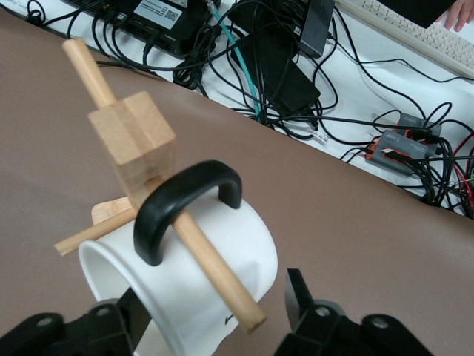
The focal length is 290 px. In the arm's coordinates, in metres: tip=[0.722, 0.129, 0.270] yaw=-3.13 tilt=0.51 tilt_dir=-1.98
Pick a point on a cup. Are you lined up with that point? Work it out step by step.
Cup: at (244, 230)
Where the gripper would land: (221, 289)
Gap right in the picture ~ 0.010 m
Gap up in the picture ~ 0.032 m
Picture right, in the arm's axes = (cos(yaw), sin(yaw)) = (cos(-3.13), sin(-3.13)) = (-1.000, -0.012)
Picture up, in the arm's axes = (-sin(yaw), cos(yaw)) = (0.012, -1.000)
Move = gap right * picture right + gap up * picture up = 0.010 * (-1.000, -0.012) + 0.032 * (0.012, -1.000) = (-0.010, -0.032) m
Goal = tip + move = (0.722, 0.129) + (-0.010, -0.032) = (0.712, 0.097) m
Length of the move = sqrt((-0.010)**2 + (-0.032)**2) = 0.034 m
Lined up (within 0.02 m)? 0.034 >= 0.02, so no
